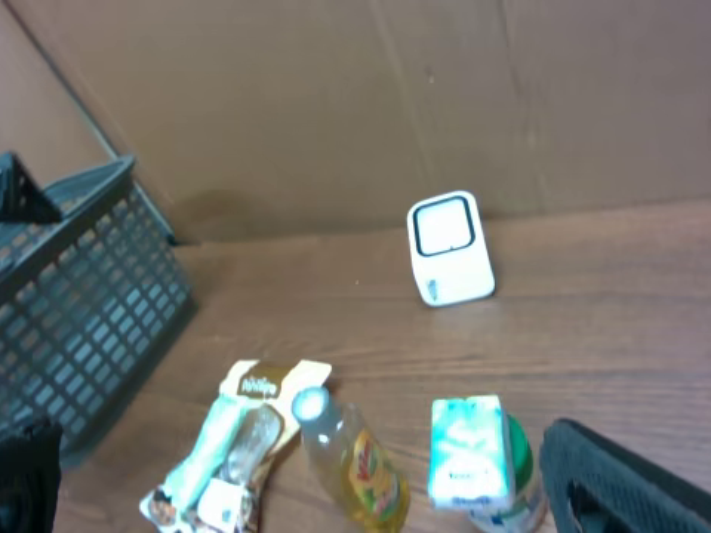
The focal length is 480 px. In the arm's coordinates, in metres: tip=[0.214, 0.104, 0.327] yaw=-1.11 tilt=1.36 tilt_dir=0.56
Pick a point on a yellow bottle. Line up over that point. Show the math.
Yellow bottle: pixel (362, 480)
Going straight down, the gripper lands: below the picture
Offset right in the picture ≈ -0.082 m
Offset up in the picture ≈ 0.139 m
Picture right, in the arm's axes = (cos(yaw), sin(yaw)) = (cos(-1.11), sin(-1.11)) = (0.445, -0.896)
Picture up, in the arm's axes = (-sin(yaw), cos(yaw)) = (0.896, 0.445)
Move = offset right × picture right + offset up × picture up = -0.082 × (0.445, -0.896) + 0.139 × (0.896, 0.445) = (0.088, 0.135) m
Target = tip + move = (0.214, 0.104) + (0.088, 0.135) = (0.302, 0.239) m
Length of the move = √(0.088² + 0.135²) = 0.161 m
Lined up already (within 0.02 m)? 0.161 ≥ 0.02, so no
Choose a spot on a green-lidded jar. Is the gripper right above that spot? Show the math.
Green-lidded jar: pixel (532, 505)
Going straight down, the gripper lands: below the picture
Offset right in the picture ≈ 0.033 m
Offset up in the picture ≈ 0.118 m
Picture right, in the arm's axes = (cos(yaw), sin(yaw)) = (cos(-1.11), sin(-1.11)) = (0.445, -0.896)
Picture up, in the arm's axes = (-sin(yaw), cos(yaw)) = (0.896, 0.445)
Move = offset right × picture right + offset up × picture up = 0.033 × (0.445, -0.896) + 0.118 × (0.896, 0.445) = (0.120, 0.023) m
Target = tip + move = (0.214, 0.104) + (0.120, 0.023) = (0.334, 0.127) m
Length of the move = √(0.120² + 0.023²) = 0.122 m
Lined up (within 0.02 m)? 0.122 ≥ 0.02, so no
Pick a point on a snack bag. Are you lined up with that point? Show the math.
Snack bag: pixel (203, 502)
Going straight down, the gripper lands: below the picture
Offset right in the picture ≈ -0.267 m
Offset up in the picture ≈ 0.179 m
Picture right, in the arm's axes = (cos(yaw), sin(yaw)) = (cos(-1.11), sin(-1.11)) = (0.445, -0.896)
Picture up, in the arm's axes = (-sin(yaw), cos(yaw)) = (0.896, 0.445)
Move = offset right × picture right + offset up × picture up = -0.267 × (0.445, -0.896) + 0.179 × (0.896, 0.445) = (0.042, 0.319) m
Target = tip + move = (0.214, 0.104) + (0.042, 0.319) = (0.256, 0.423) m
Length of the move = √(0.042² + 0.319²) = 0.322 m
Lined up (within 0.02 m)? 0.322 ≥ 0.02, so no
